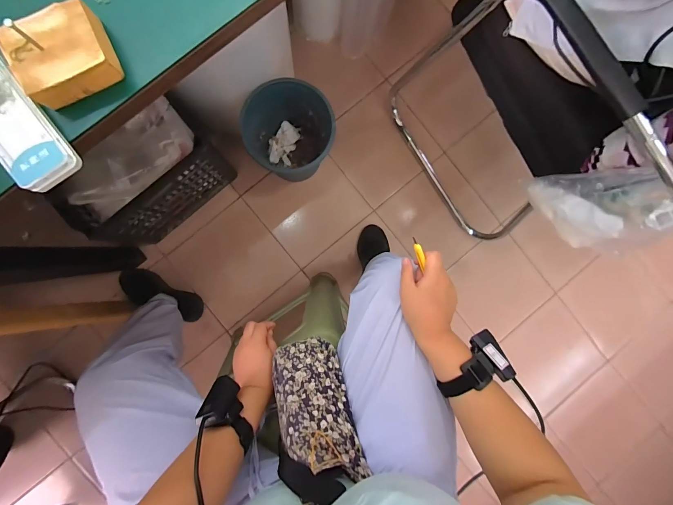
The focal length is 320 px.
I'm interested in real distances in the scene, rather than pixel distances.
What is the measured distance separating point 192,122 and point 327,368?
64.2 cm

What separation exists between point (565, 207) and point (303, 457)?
2.009ft

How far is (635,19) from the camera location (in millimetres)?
434

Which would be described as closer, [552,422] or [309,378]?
[309,378]

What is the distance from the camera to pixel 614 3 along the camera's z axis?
1.470 feet

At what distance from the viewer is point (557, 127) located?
1.998 feet

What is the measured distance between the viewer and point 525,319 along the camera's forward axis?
3.502 ft

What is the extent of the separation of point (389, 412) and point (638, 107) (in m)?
0.535

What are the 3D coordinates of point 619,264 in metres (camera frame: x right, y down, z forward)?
(0.970, 0.041, 1.085)

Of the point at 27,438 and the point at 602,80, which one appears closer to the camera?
the point at 602,80

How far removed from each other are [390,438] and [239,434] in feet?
0.666

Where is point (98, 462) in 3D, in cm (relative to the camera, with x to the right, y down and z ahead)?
(-35.4, 31.2, 46.9)

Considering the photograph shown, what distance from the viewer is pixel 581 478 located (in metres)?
1.050

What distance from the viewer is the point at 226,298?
1042mm

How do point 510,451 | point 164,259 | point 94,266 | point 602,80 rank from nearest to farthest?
point 510,451 → point 602,80 → point 94,266 → point 164,259

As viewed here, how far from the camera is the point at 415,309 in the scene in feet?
1.467

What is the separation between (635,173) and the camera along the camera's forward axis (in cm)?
48.0

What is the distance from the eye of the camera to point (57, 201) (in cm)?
72.6

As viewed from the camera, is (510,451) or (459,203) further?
(459,203)

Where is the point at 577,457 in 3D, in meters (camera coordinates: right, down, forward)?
(0.808, 0.688, 1.062)

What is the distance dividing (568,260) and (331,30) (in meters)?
1.033

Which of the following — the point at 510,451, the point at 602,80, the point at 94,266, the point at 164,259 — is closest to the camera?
the point at 510,451

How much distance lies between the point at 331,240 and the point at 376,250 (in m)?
0.147
